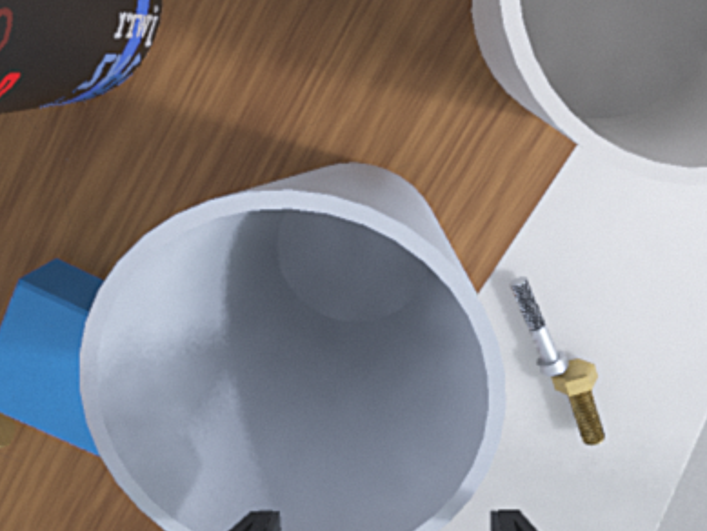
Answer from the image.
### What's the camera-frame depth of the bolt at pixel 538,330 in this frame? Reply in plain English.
About 21 centimeters from the camera.

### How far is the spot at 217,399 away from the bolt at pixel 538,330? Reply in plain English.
Roughly 10 centimeters in a straight line.

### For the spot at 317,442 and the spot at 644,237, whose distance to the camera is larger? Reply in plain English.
The spot at 644,237, by depth.

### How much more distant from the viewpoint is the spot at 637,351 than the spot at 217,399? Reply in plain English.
5 centimeters farther.

